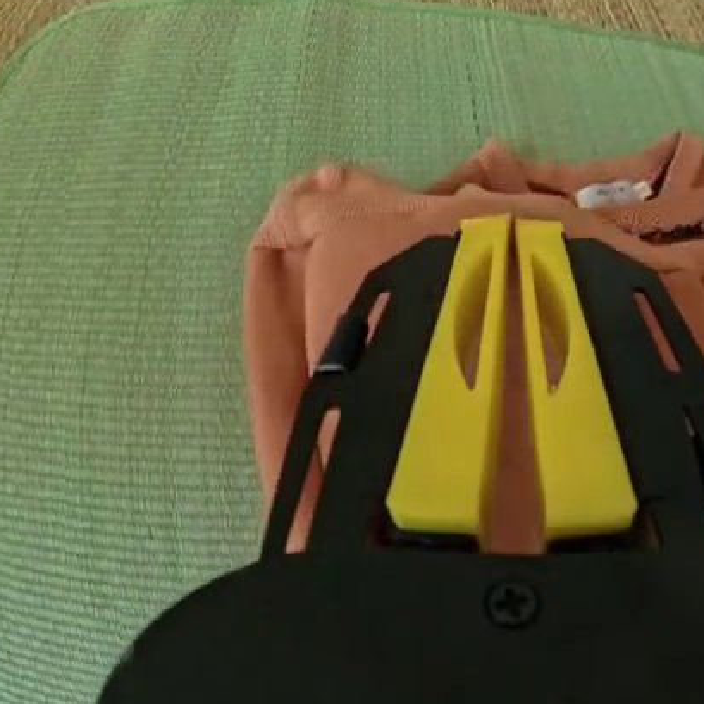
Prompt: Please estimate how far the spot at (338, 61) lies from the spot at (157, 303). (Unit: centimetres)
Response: 24.7cm

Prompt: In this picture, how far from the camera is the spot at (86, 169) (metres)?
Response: 0.346m

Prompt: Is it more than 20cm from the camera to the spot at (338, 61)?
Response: Yep

